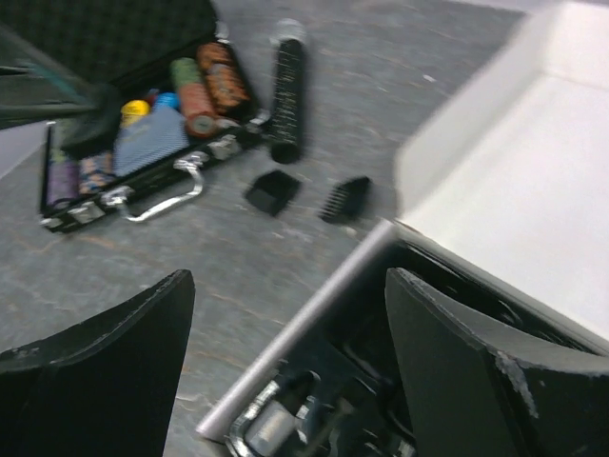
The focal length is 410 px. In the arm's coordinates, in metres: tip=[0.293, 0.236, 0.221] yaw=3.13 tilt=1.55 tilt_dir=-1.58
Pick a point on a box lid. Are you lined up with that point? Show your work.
Box lid: at (548, 166)
Going straight down, the gripper lands at: (348, 397)
Error right in the picture: about 0.168 m
Error up in the picture: about 0.152 m
Picture right, in the arm's axes = (cos(yaw), sin(yaw)) = (cos(3.13), sin(3.13)) = (-1.000, 0.012)
Picture up, in the arm's axes = (-sin(yaw), cos(yaw)) = (-0.012, -1.000)
Move = error right * picture right + error up * picture up = 0.168 * (-1.000, 0.012) + 0.152 * (-0.012, -1.000) = (-0.170, -0.150) m
Target = tip + move = (0.293, 0.236) + (-0.170, -0.150) = (0.123, 0.086) m
Distance to move = sqrt((-0.170)^2 + (-0.150)^2) = 0.227 m
Lined up (within 0.02 m)? 0.227 >= 0.02, so no
